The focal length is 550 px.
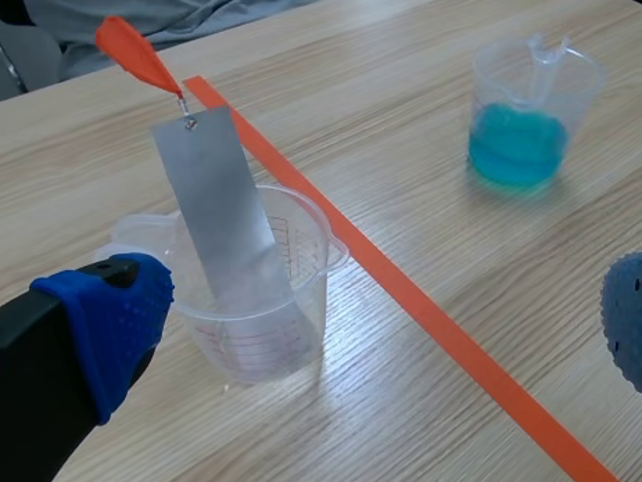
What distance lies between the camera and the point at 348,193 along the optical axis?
42.8 cm

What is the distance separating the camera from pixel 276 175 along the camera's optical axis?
440 millimetres

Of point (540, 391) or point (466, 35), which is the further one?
point (466, 35)

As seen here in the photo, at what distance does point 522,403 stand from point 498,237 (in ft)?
0.43

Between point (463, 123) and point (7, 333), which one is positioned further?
point (463, 123)

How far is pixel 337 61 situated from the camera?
0.55 meters

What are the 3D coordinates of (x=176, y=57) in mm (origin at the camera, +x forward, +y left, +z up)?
(545, 141, 181)

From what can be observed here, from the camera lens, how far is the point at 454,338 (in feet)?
1.13

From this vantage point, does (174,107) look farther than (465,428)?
Yes

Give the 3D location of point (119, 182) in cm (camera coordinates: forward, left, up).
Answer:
(43.3, 15.7, 4.6)

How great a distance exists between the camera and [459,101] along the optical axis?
50.8 centimetres

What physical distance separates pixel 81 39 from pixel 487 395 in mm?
776

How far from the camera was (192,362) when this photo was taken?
1.091ft

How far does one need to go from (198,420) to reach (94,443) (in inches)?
2.22

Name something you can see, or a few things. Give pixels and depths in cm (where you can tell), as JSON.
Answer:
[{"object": "blue beaker", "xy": [526, 119]}, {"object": "clear beaker", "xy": [259, 349]}, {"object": "strip", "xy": [218, 204], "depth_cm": 28.9}]

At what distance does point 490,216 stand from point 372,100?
167 mm

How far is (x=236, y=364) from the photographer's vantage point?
301 mm

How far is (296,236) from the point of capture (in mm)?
304
